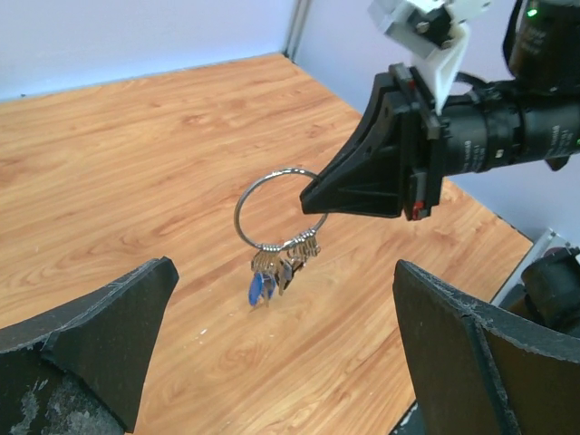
Tell me if pixel column 198, row 376 is beyond 50 cm from the camera.
Options: Yes | No
No
Tell me if pixel column 133, row 63 is beyond 96 cm from the camera.
Options: Yes | No
No
Tell me if pixel column 227, row 342 is beyond 61 cm from the camera.
Options: Yes | No
No
Tell me if pixel column 366, row 48 is beyond 60 cm from the camera.
Options: Yes | No
Yes
Tell me if pixel column 548, row 341 is beyond 15 cm from the camera.
Options: No | Yes
No
